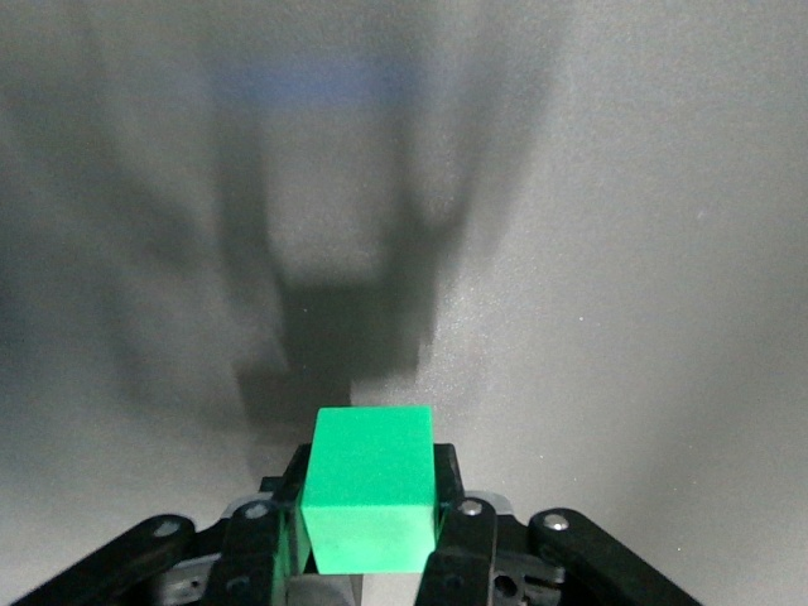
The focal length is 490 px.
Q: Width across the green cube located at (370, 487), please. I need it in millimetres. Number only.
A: 35
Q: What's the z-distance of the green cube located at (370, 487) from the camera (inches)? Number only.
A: 5.0
